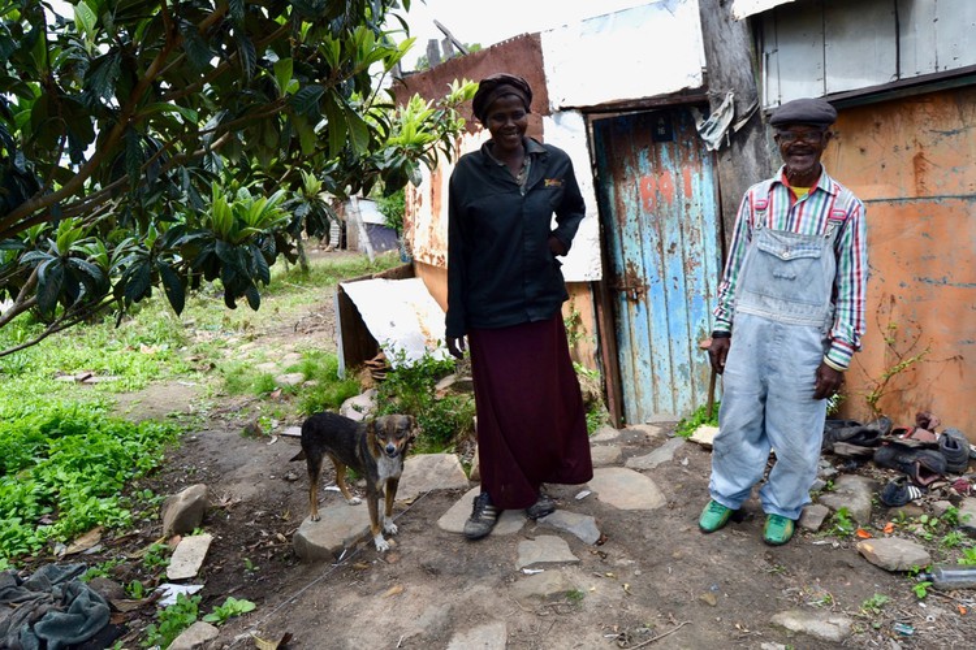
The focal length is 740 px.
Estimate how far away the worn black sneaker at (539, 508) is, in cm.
383.0
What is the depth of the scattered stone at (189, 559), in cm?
427.3
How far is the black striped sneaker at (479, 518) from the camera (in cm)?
376.8
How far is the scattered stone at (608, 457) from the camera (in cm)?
489.5
